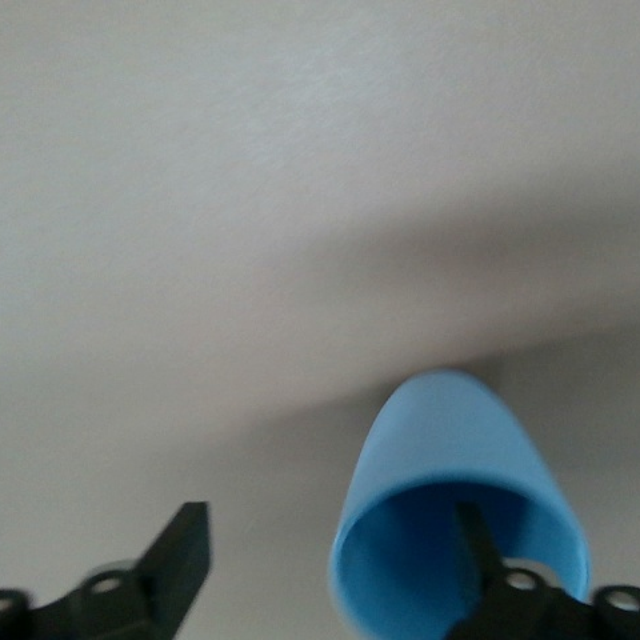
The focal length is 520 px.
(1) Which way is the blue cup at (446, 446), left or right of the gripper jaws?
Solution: right
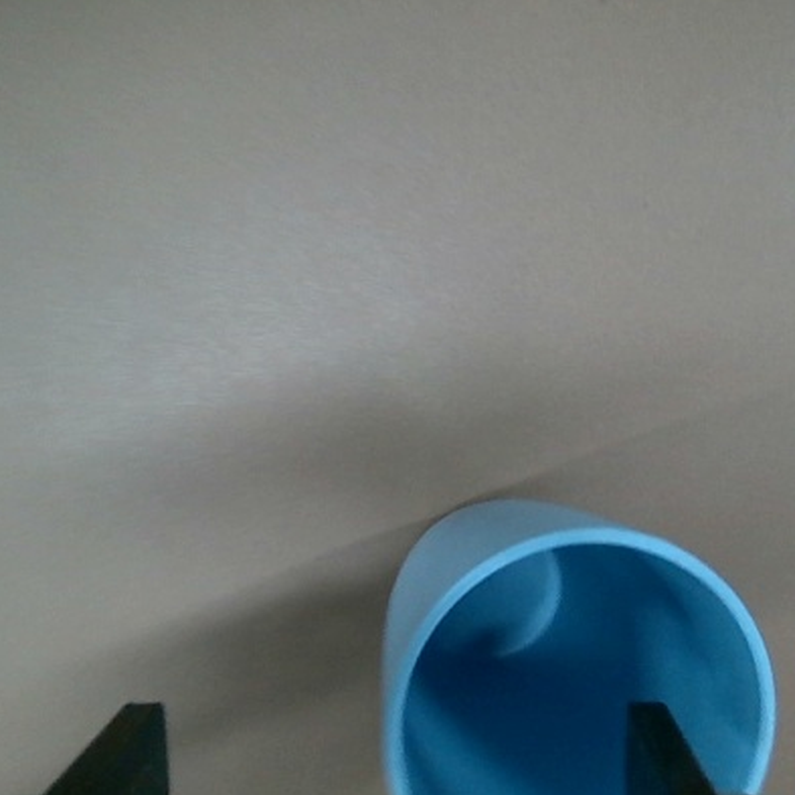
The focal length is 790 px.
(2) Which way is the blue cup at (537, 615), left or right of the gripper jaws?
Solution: right
